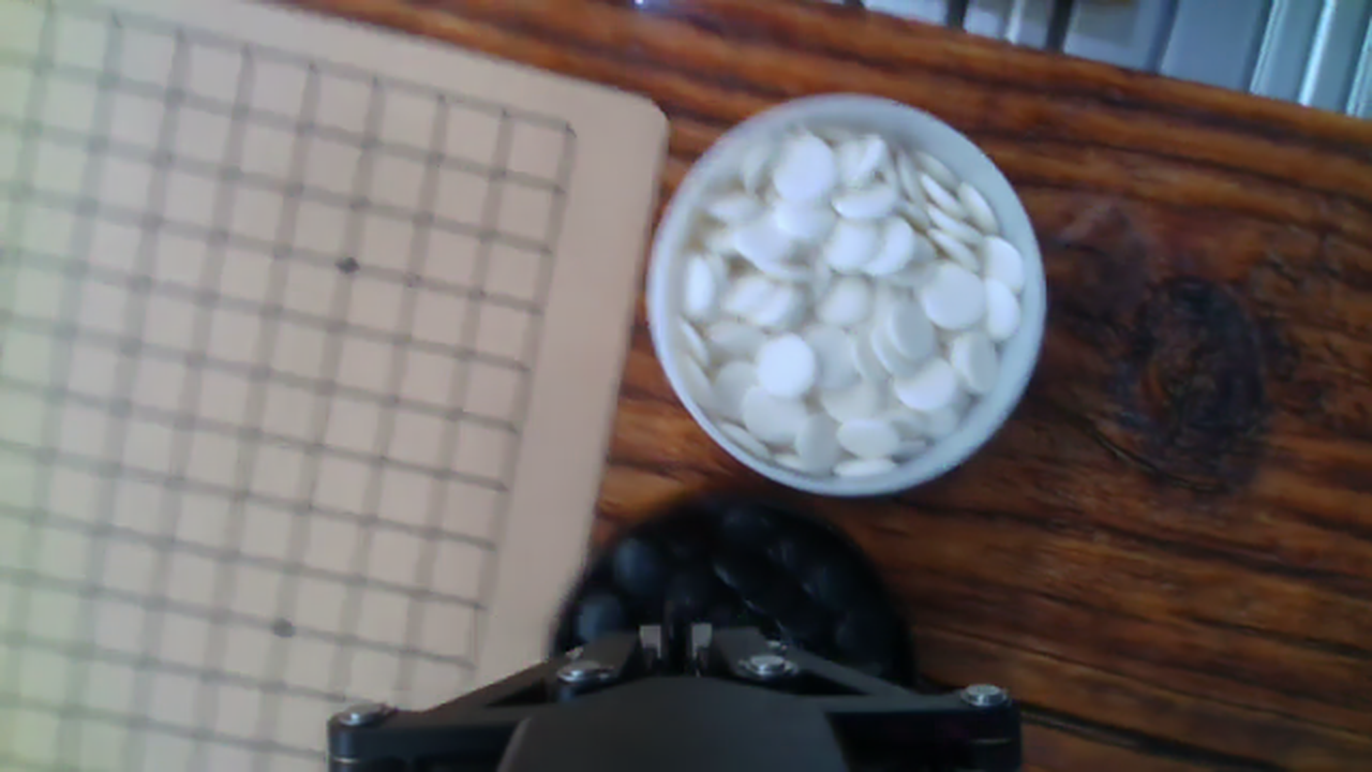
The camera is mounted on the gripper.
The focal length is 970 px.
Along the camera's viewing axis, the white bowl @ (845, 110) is 319mm out.
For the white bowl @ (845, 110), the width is 132mm.
